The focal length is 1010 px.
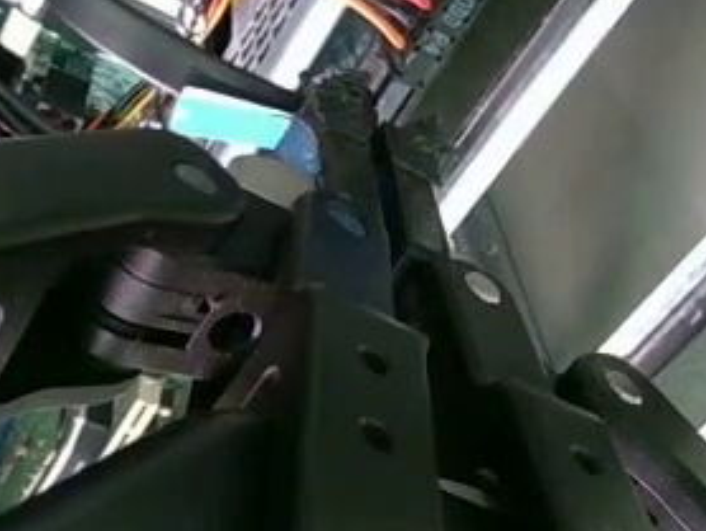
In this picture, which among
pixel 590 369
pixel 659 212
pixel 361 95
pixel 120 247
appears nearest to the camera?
pixel 120 247

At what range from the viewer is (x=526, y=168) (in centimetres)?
28.8

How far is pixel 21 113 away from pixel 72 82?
0.189 ft

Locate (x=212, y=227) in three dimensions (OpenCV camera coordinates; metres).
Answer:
(-0.015, -0.004, 0.108)

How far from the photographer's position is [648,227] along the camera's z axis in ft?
0.757

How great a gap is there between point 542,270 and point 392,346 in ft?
0.577

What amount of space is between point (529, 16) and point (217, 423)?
0.106m

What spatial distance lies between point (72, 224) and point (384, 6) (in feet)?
0.265

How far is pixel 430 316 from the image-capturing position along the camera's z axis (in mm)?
121

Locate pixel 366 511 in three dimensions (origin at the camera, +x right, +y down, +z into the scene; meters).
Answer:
(0.001, 0.018, 0.074)

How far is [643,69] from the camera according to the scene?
25.1cm

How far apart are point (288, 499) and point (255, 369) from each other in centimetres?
2.7

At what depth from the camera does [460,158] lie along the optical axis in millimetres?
183

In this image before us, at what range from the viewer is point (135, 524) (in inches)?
2.84

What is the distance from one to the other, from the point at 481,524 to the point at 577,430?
0.014 meters

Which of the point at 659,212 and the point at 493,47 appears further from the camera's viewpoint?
the point at 659,212

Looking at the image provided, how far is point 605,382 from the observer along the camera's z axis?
123mm

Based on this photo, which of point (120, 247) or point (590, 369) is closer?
point (120, 247)

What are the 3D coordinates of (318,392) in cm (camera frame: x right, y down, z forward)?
(-0.3, 1.0, 8.4)

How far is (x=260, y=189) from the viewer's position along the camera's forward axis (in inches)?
4.96

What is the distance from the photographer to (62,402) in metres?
0.107

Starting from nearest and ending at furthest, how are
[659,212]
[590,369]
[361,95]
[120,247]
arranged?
[120,247]
[590,369]
[361,95]
[659,212]

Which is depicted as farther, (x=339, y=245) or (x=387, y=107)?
(x=387, y=107)
